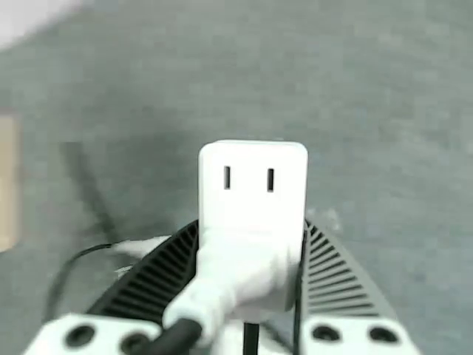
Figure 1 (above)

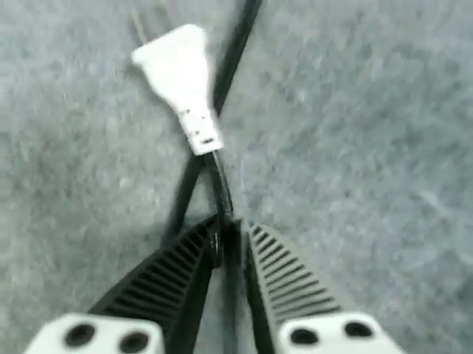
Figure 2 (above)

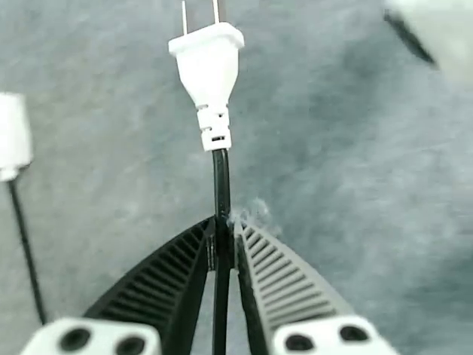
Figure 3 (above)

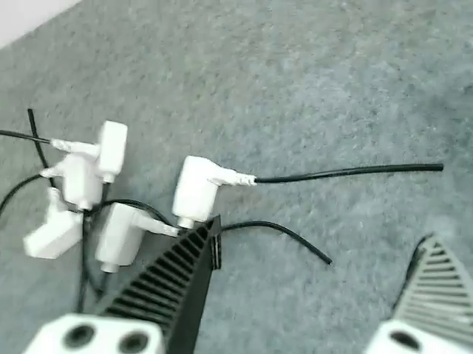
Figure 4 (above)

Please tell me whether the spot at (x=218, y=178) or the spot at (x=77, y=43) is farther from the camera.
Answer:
The spot at (x=77, y=43)
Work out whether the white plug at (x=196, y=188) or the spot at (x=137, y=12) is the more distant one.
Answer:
The spot at (x=137, y=12)
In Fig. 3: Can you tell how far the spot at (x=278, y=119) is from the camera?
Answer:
212 mm
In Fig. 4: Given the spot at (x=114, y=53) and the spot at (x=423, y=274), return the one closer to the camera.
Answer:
The spot at (x=423, y=274)
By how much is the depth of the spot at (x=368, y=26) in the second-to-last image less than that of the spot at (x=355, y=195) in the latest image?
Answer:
44 mm
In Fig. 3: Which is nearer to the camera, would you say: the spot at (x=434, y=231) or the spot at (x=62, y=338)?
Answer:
The spot at (x=62, y=338)
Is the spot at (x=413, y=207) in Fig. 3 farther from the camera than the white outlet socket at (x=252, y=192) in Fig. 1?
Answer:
Yes
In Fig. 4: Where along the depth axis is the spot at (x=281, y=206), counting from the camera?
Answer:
255 mm
